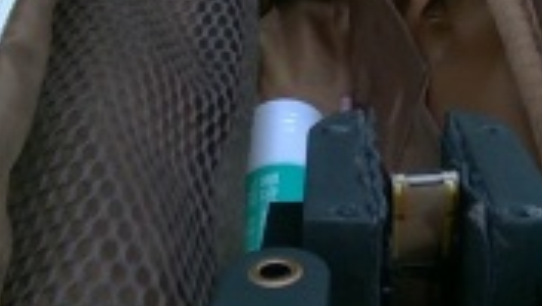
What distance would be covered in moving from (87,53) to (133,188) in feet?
0.119

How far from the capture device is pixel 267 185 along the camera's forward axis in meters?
0.170

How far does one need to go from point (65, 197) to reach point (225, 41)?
0.218 feet

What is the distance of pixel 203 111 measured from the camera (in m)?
0.133

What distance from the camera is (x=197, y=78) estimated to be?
0.474ft

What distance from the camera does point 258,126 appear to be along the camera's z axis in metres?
0.185

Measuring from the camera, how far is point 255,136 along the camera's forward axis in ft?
0.601

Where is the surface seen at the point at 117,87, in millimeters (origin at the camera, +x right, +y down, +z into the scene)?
(-29, -13, 130)

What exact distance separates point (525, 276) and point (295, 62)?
0.553 feet

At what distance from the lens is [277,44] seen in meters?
0.239

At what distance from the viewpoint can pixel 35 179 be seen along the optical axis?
9.9cm

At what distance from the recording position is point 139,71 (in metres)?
0.135

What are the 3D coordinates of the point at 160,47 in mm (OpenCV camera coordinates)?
(-22, -22, 141)

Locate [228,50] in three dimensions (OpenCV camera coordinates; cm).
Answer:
(-0.9, -2.3, 15.1)

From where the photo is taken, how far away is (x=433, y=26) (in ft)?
0.499
